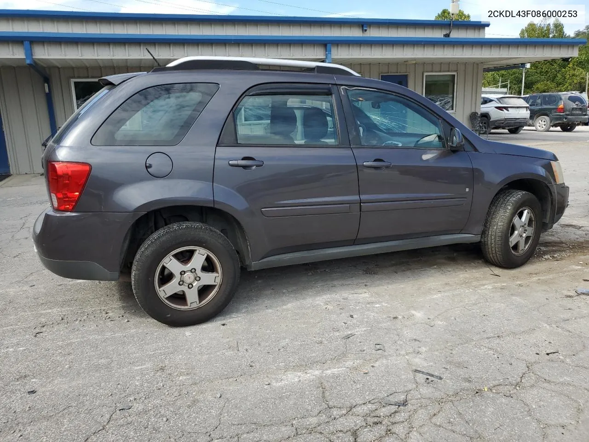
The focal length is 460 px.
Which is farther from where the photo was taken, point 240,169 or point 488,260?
point 488,260

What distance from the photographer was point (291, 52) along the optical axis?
11.4 m

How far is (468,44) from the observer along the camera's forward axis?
503 inches

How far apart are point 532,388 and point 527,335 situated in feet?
2.15

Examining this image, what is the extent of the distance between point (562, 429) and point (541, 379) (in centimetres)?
43

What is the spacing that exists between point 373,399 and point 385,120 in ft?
7.91

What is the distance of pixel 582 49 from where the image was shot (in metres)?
47.9

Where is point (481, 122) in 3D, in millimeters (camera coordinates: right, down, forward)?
(7698, -4043, 18812)

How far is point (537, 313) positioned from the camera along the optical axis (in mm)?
3439

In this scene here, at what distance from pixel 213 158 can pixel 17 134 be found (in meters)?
11.0

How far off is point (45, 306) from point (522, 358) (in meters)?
3.53

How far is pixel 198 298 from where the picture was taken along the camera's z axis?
10.7 ft

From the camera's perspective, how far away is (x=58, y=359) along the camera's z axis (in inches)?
113

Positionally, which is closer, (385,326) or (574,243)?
(385,326)

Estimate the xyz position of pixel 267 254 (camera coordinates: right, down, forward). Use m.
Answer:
(-0.21, 0.26, 3.52)

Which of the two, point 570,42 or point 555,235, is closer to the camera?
point 555,235

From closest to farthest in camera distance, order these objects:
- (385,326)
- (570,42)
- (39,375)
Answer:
1. (39,375)
2. (385,326)
3. (570,42)

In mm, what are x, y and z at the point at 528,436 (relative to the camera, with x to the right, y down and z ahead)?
(1112, 1022, 2168)

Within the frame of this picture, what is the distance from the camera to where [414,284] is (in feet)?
13.3

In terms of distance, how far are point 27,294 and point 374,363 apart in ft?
9.96

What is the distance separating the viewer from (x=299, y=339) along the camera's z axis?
3.11m

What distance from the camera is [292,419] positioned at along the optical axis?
7.57 ft

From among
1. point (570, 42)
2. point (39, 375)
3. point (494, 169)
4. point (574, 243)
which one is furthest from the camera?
point (570, 42)
